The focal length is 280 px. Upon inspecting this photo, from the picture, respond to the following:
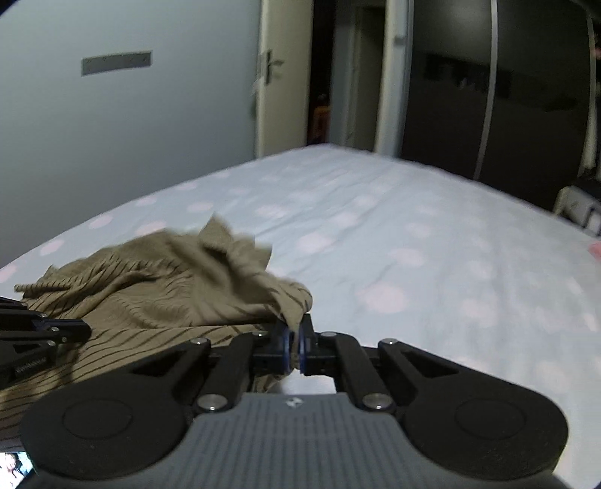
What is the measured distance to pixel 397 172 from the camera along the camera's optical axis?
1057 mm

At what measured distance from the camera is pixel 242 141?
5.974 ft

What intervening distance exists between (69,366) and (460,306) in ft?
1.775

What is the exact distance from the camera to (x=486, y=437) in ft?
0.124

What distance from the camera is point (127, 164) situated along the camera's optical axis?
124.8 centimetres

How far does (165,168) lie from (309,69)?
59.71 inches

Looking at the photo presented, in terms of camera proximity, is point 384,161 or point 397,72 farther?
point 397,72

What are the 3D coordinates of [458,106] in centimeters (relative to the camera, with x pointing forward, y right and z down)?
(153.6, 114.1, -103.0)

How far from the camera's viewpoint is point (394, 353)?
81mm

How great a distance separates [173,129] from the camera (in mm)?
1384

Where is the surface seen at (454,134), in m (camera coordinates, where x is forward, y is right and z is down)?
(1.642, 1.124, -0.839)

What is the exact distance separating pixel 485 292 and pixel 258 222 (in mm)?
488

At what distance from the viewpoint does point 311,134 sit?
303.7 cm

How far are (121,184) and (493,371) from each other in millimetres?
1639

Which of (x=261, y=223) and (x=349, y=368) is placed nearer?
(x=349, y=368)

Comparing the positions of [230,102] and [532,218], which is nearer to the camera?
[532,218]

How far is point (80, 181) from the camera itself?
1.062 m
